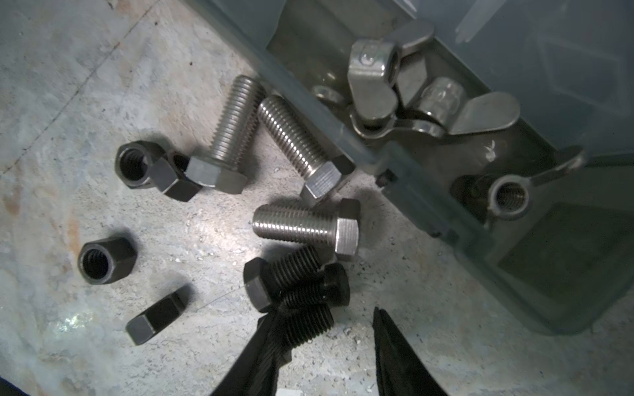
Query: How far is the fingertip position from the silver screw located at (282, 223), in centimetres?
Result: 4
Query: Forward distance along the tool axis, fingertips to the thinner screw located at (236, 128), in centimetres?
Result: 4
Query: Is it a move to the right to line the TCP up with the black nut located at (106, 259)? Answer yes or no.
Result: No
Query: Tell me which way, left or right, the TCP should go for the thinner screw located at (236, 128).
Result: left
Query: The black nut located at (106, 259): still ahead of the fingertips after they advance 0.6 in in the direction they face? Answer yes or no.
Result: Yes
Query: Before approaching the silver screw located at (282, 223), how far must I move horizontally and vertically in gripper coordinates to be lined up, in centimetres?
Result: left: 2 and up: 3
